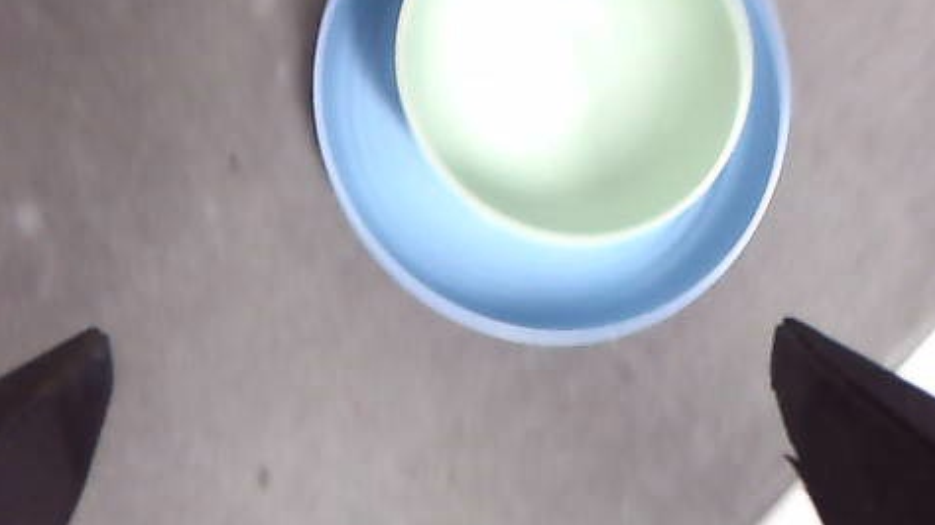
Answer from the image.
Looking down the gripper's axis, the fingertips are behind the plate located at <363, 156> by twenty-four centimetres.
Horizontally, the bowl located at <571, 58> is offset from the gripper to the right.
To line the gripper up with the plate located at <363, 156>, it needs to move four centimetres left.
